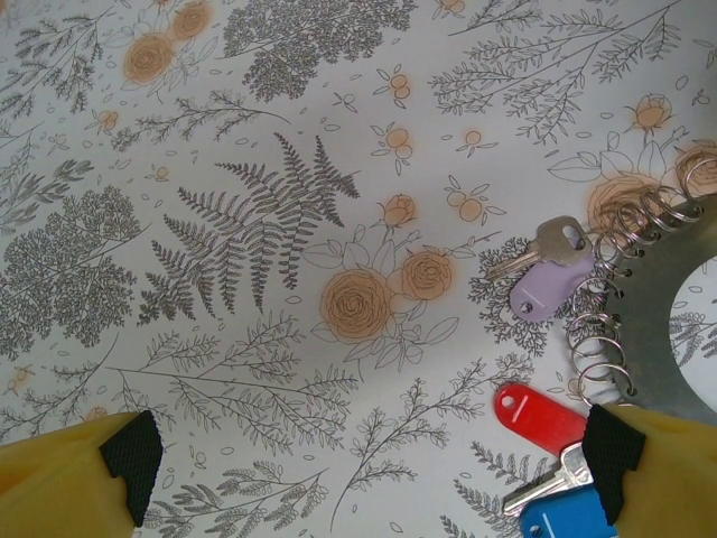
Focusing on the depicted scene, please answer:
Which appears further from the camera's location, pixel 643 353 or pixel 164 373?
pixel 164 373

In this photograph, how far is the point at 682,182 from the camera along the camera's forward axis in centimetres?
21.4

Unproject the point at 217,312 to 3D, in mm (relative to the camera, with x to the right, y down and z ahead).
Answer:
(-85, 25, 257)

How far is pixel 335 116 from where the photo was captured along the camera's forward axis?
0.873ft

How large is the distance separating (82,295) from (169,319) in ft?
0.228

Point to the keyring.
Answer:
(661,303)

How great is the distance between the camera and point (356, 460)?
0.729ft

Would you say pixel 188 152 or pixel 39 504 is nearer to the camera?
pixel 39 504

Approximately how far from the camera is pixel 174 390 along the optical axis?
0.829 ft

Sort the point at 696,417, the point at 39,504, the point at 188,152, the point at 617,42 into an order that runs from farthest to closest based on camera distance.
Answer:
the point at 188,152 → the point at 617,42 → the point at 696,417 → the point at 39,504

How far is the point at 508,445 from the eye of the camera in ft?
0.683

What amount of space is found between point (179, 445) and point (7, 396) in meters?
0.131

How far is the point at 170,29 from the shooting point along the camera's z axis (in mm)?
311

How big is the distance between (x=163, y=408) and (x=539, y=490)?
0.674 feet

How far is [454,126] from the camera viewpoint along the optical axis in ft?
0.813

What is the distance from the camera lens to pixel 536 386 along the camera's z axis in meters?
0.211

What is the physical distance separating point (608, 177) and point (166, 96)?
0.927ft

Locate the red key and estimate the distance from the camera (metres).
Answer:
(541,417), 0.205 metres

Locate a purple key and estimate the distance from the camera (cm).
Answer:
(549, 286), 21.7 cm

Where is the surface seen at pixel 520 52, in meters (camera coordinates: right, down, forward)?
(0.091, -0.125, 0.248)

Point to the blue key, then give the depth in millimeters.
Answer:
(566, 518), 192 millimeters
